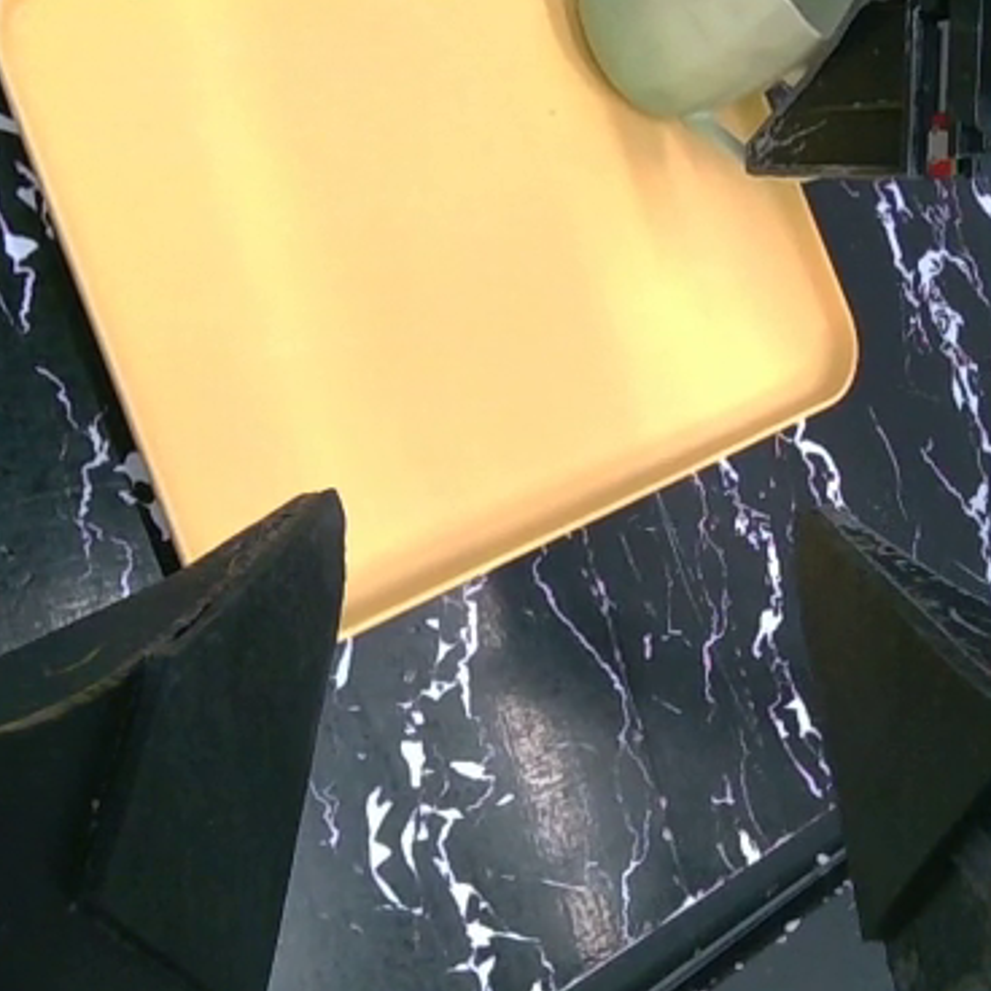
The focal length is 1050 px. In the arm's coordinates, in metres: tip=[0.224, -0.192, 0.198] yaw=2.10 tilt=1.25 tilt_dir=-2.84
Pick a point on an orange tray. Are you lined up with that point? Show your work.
Orange tray: at (397, 265)
Spot straight below the gripper: (198, 621)
Error right in the image ≈ 0.049 m
Error up in the image ≈ 0.122 m
Image right, in the arm's axes = (cos(yaw), sin(yaw)) = (cos(2.10), sin(2.10)) = (-0.505, 0.863)
Image up, in the arm's axes = (-sin(yaw), cos(yaw)) = (-0.863, -0.505)
Move = error right × image right + error up × image up = 0.049 × (-0.505, 0.863) + 0.122 × (-0.863, -0.505) = (-0.130, -0.019) m
Goal = tip + move = (0.224, -0.192) + (-0.130, -0.019) = (0.094, -0.211) m
Distance to move = √((-0.130)² + (-0.019)²) = 0.131 m
Lined up (within 0.02 m)? 0.131 ≥ 0.02, so no
